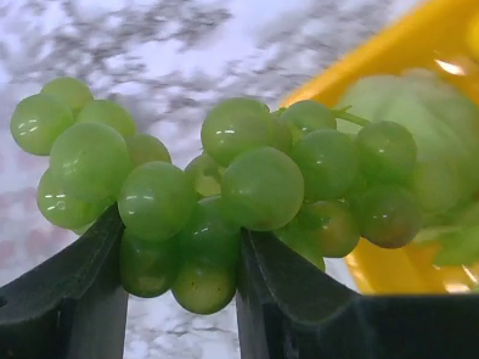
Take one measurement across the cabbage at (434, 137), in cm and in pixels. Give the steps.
Actual size ≈ 8.4 cm
Opposite edges: (383, 75), (477, 189)
Size in pixels = sqrt((477 - 383)^2 + (189 - 75)^2) = 148 px
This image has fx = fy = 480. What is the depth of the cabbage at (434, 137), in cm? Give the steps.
Depth = focal length * actual size / size in pixels = 480 * 8.4 / 148 = 27.2 cm
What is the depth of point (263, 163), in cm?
11.5
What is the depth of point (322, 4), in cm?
38.0
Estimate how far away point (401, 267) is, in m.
0.336
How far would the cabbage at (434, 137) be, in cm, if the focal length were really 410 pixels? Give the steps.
Depth = focal length * actual size / size in pixels = 410 * 8.4 / 148 = 23.3 cm
